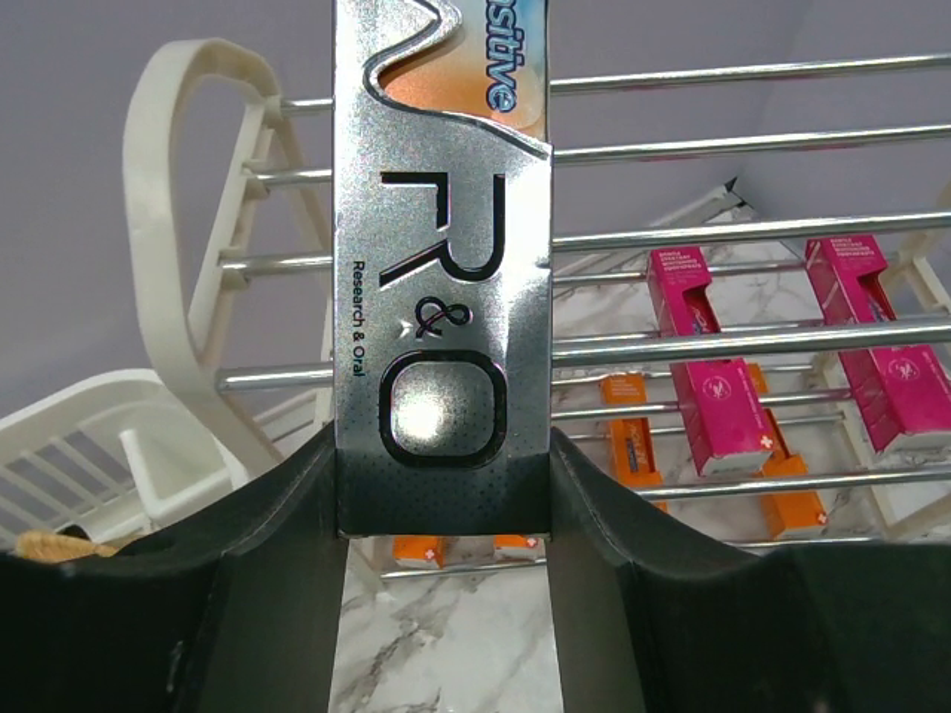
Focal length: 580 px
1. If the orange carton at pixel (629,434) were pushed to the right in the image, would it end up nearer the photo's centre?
no
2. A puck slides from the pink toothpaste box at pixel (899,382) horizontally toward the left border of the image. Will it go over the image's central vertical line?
yes
